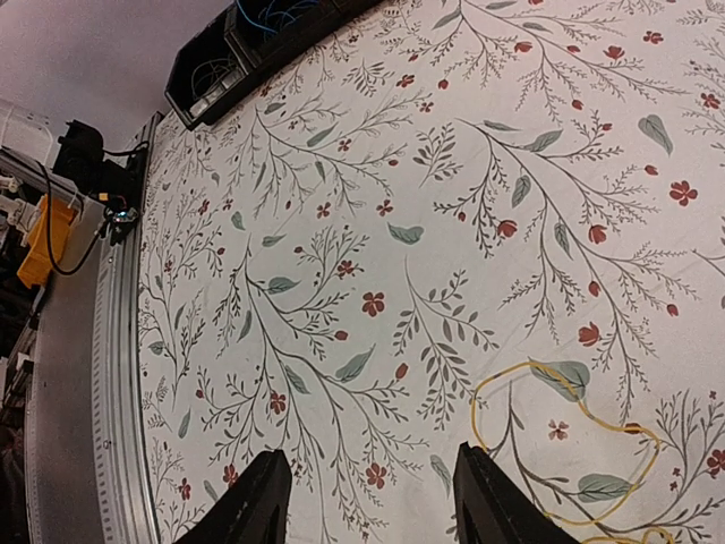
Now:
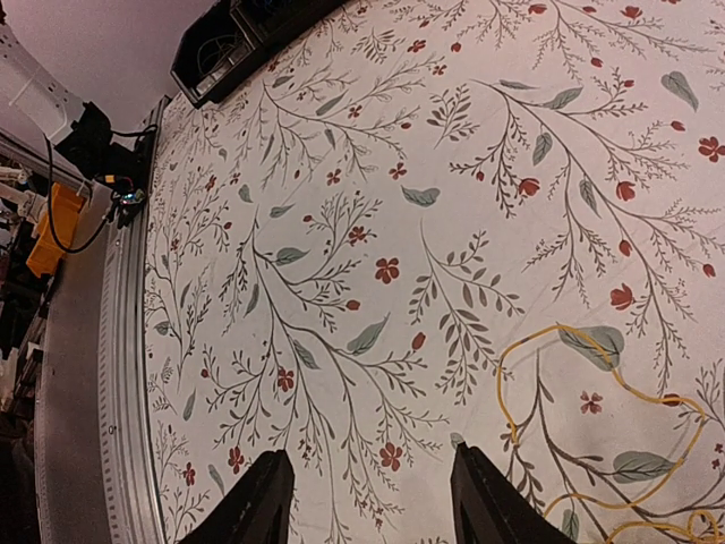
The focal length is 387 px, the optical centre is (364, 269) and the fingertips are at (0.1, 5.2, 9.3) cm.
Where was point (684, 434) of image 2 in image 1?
[644, 459]
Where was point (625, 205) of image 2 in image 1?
[596, 248]
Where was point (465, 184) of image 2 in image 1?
[447, 223]
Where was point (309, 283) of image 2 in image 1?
[300, 313]
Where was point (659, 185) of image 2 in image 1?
[630, 228]
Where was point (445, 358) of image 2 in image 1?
[426, 387]
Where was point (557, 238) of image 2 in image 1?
[532, 278]
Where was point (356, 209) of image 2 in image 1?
[344, 243]
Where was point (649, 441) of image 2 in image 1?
[611, 465]
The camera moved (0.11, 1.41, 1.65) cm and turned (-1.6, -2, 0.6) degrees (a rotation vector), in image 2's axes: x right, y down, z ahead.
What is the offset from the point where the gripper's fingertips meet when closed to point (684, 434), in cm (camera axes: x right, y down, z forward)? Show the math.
Match in image 1: (644, 459)
Lens distortion: too large to triangulate
Estimated depth ≈ 11.4 cm
Right of the camera ≈ 13.6 cm
Down from the camera ≈ 7.0 cm
Offset = (right, down, depth) - fingertips = (13.6, 7.0, 11.4) - (0.1, 5.2, 9.3) = (13.5, 1.8, 2.1) cm
Between the fingers? no
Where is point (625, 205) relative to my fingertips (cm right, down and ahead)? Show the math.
Match in image 1: (596, 248)
Lens distortion: too large to triangulate
Estimated depth ≈ 16.0 cm
Right of the camera ≈ 13.0 cm
Down from the camera ≈ -3.2 cm
Offset = (right, down, depth) - fingertips = (13.0, -3.2, 16.0) - (0.1, 5.2, 9.3) = (12.9, -8.4, 6.7) cm
Between the fingers? no
